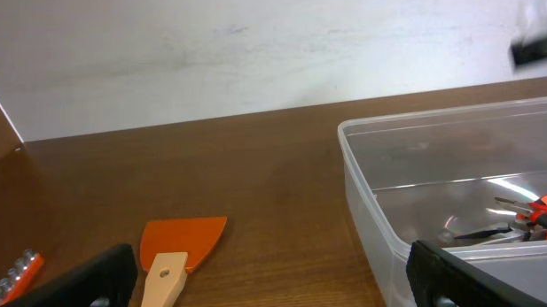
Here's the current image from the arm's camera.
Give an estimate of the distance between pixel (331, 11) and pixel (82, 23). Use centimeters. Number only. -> 45.9
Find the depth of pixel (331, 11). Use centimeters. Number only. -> 53.1
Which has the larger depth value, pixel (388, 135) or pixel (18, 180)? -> pixel (18, 180)
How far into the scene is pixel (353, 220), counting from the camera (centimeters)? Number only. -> 32.7
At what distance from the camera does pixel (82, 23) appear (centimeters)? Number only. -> 52.9
